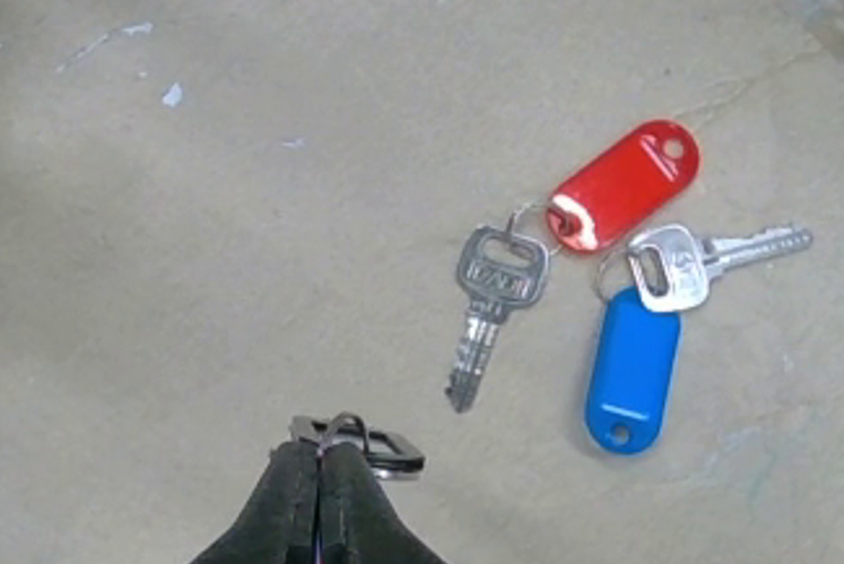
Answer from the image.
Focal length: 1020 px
- Moving the center of a region of interest from the blue clip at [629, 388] over to the grey key at [502, 266], is the horizontal move to the left or right?
- left
- Scanning upward from the bottom edge of the image, which of the red tag at [653, 162] or the grey key at [502, 266] do you hit last?
- the red tag
- Which direction should the grey key at [502, 266] be nudged, left or right, to bring it sideways toward the blue clip in the picture?
- right
- Would the red tag at [653, 162] get closer to the centre if the camera's view shifted left?
- no
